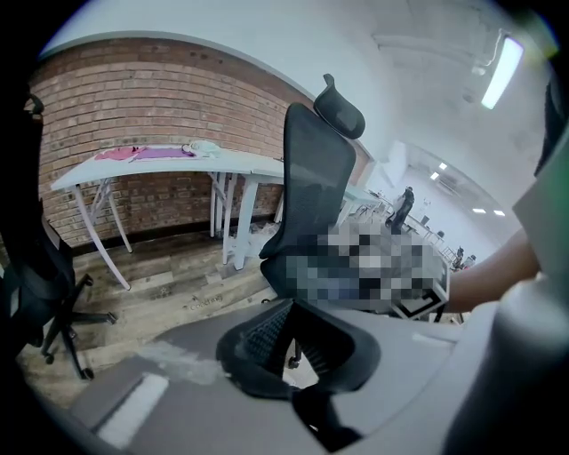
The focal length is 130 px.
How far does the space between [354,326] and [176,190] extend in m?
1.196

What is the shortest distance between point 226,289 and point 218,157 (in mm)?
784

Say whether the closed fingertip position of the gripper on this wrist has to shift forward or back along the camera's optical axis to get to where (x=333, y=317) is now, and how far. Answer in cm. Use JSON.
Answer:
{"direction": "back", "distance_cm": 3.6}

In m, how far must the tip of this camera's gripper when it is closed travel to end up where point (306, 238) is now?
0.503

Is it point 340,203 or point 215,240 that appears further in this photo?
point 215,240

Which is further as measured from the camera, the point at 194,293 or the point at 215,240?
the point at 215,240

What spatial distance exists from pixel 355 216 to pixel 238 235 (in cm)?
307.7

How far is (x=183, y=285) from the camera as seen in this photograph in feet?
2.319

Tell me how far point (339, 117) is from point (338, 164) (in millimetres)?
197

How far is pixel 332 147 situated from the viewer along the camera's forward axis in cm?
46.1

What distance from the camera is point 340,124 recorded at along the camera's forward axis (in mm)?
436

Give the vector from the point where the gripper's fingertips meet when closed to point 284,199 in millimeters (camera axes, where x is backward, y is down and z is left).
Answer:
(-303, -165, 22)

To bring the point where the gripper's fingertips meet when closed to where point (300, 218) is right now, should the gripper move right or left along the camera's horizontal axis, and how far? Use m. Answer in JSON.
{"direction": "right", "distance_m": 0.036}

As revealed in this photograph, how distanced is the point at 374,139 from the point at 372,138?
0.088 meters

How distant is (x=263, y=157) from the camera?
0.936m

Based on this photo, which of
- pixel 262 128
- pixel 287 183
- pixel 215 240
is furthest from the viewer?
pixel 215 240

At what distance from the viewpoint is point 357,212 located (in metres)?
3.269

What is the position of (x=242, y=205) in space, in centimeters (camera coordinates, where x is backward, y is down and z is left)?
(-68.1, -15.5, 25.0)

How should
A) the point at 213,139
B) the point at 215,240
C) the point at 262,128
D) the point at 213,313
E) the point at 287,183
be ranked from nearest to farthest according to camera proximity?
the point at 287,183 < the point at 213,313 < the point at 213,139 < the point at 262,128 < the point at 215,240

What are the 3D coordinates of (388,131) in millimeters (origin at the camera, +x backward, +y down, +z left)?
(-1873, -2017, -1946)

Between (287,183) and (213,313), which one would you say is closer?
(287,183)

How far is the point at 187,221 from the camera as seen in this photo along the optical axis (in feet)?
3.254

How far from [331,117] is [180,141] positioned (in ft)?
2.968

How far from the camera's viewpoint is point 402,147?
255.0 cm

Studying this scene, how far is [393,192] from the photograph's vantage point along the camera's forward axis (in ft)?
12.812

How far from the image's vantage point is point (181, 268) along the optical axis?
78.6 centimetres

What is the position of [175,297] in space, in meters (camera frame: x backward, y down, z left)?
(-0.629, 0.381, 0.693)
